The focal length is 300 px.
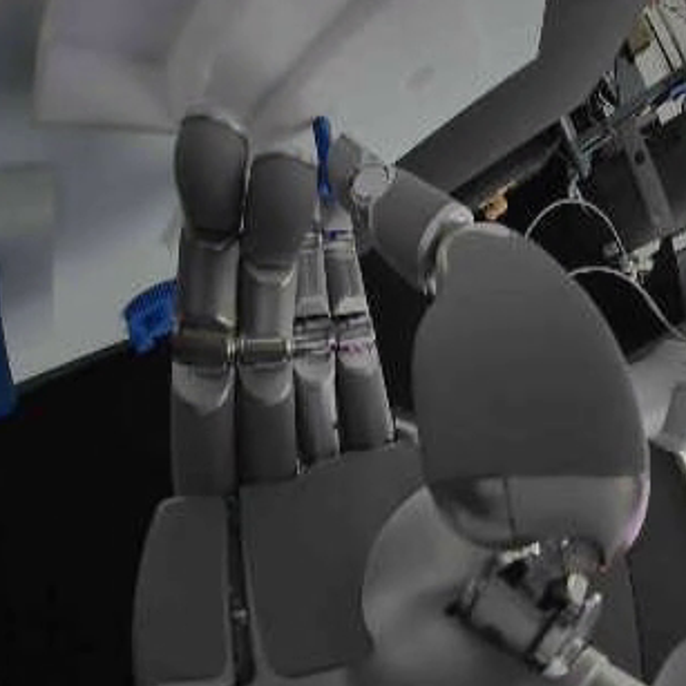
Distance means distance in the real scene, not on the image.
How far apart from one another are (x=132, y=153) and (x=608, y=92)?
1.644 meters

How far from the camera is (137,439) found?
1.873ft

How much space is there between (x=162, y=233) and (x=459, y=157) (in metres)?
0.354

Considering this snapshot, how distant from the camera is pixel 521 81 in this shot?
0.616 feet

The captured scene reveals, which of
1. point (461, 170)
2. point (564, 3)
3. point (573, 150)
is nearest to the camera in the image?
point (564, 3)

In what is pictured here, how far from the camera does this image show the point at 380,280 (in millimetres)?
1479

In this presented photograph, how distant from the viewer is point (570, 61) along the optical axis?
0.177 meters

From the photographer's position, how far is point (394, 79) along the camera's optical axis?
0.389ft

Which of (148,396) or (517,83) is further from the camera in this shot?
(148,396)

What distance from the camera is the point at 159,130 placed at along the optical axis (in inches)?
3.34

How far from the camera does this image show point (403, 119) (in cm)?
16.2

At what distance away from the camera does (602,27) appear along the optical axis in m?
0.129

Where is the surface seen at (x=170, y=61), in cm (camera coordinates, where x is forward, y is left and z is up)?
(6.3, 5.3, 6.0)

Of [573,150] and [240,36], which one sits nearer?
[240,36]

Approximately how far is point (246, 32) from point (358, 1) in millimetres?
38

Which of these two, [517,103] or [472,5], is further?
[517,103]

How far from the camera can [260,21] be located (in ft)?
0.213

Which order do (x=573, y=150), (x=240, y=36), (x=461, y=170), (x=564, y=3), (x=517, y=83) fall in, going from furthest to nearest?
(x=573, y=150) > (x=461, y=170) > (x=517, y=83) > (x=564, y=3) > (x=240, y=36)

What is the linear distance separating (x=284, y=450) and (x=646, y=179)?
1.138m

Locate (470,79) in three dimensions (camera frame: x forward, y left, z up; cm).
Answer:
(14.8, -8.0, 13.5)

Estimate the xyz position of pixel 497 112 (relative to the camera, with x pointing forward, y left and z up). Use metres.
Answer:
(0.241, -0.157, 0.188)

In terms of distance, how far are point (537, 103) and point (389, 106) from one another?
0.276m

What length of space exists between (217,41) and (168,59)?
1.5 cm
